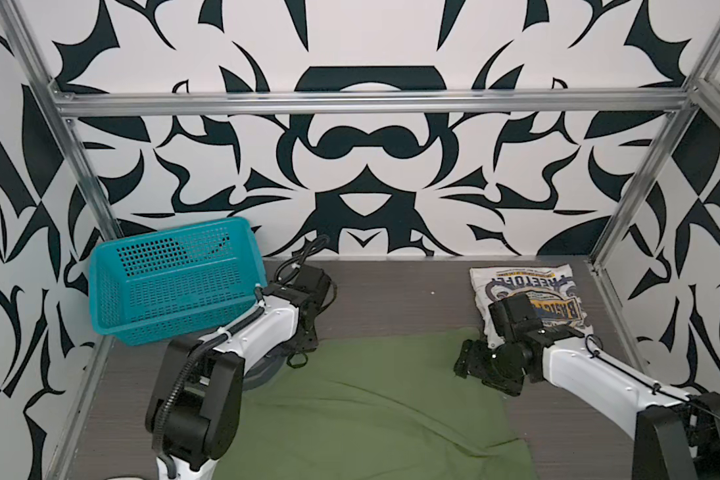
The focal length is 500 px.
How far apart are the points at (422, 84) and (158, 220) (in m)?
0.67
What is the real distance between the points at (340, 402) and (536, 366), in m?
0.41
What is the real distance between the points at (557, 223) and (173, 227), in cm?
91.4
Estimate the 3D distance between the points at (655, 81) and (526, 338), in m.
0.62
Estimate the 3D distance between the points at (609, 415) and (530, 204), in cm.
71.8
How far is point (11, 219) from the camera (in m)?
0.87
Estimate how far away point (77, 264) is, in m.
1.07
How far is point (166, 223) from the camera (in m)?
1.18
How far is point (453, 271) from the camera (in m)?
1.27
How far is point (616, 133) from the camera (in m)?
1.02
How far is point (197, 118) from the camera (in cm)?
99.3
